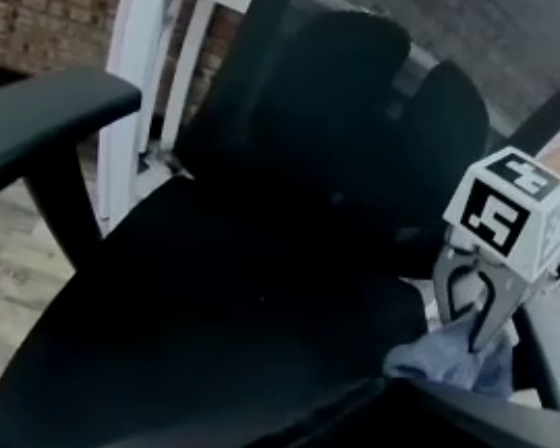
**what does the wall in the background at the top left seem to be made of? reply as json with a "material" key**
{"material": "brick"}

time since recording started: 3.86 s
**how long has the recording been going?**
3.86 seconds

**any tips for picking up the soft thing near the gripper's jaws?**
pinch a loose fold of it firmly and lift slowly so it doesn't snag on the chair.

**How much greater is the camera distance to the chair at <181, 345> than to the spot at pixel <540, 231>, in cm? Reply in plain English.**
By about 16.1 centimeters.

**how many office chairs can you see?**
there's one office chair.

